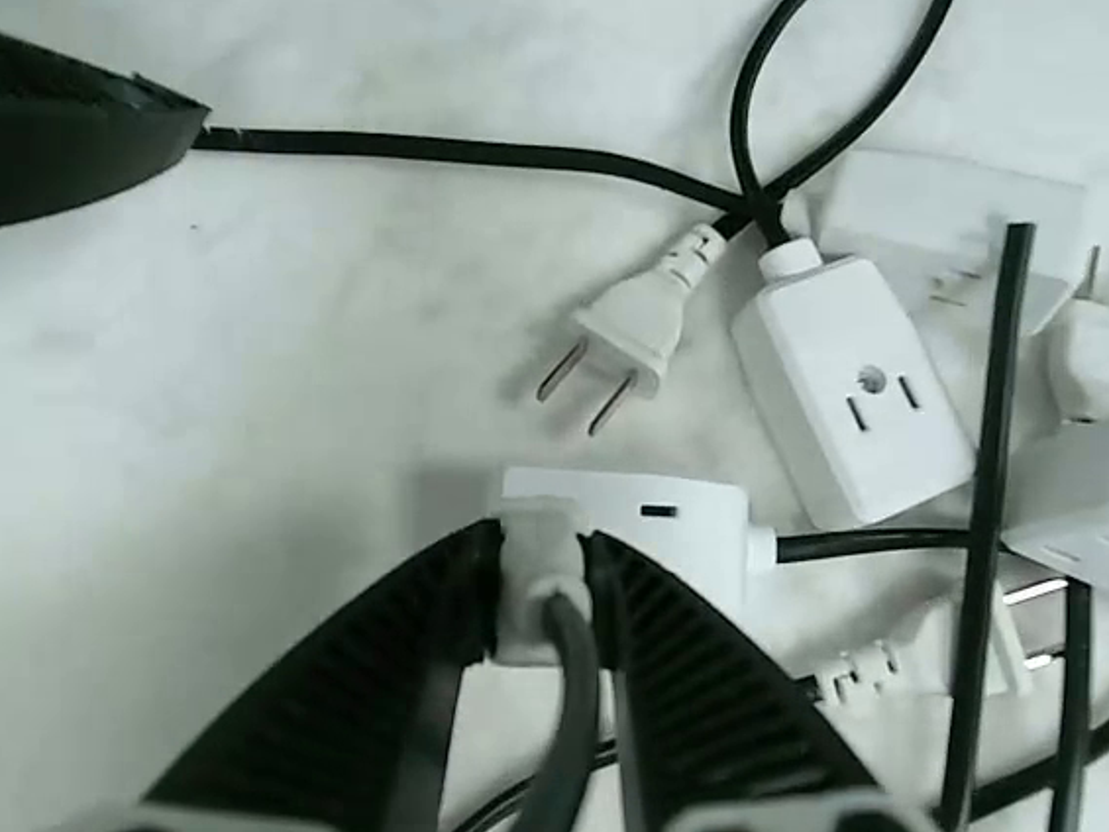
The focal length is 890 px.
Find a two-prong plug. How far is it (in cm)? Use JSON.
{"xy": [631, 328], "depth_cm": 18.6}
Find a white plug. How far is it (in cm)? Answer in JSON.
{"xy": [862, 422], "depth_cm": 16.7}
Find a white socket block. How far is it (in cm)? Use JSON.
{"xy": [1098, 491], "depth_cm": 14.6}
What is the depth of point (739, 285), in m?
0.204
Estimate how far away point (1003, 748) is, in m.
0.179
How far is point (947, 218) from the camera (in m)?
0.172
